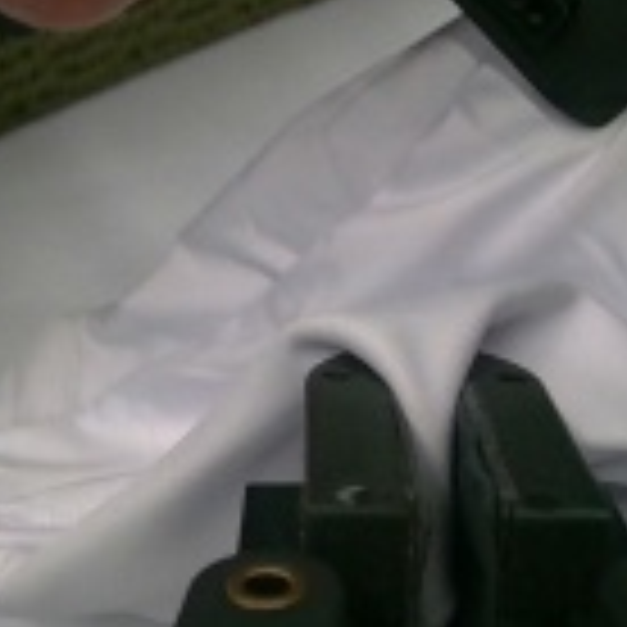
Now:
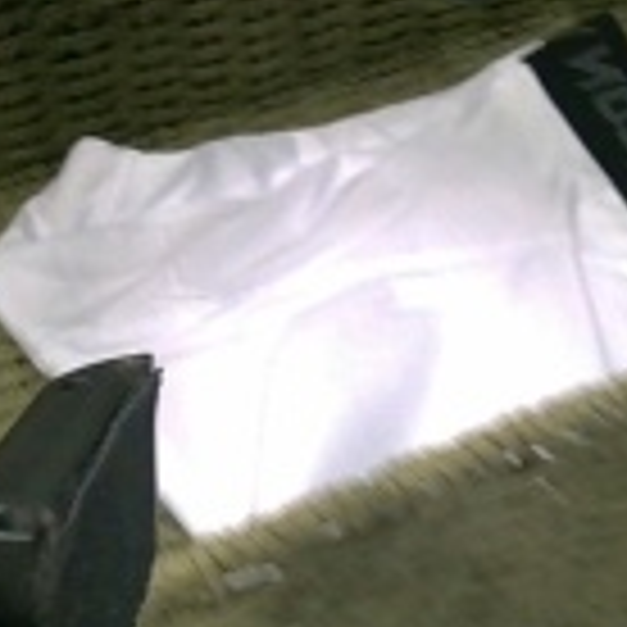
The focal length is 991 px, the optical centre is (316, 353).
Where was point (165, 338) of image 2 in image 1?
out of view
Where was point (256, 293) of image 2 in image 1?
out of view
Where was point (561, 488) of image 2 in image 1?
out of view
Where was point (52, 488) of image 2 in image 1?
on the gripper
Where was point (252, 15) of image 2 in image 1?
out of view
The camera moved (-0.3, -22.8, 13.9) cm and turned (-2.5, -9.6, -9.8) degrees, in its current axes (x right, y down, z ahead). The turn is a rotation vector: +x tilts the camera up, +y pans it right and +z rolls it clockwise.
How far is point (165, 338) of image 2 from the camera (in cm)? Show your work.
Match in image 1: out of view, so can't triangulate
Depth by eye ≈ 32.3 cm
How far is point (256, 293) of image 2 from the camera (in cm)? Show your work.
Match in image 1: out of view, so can't triangulate
Depth by eye ≈ 33.0 cm
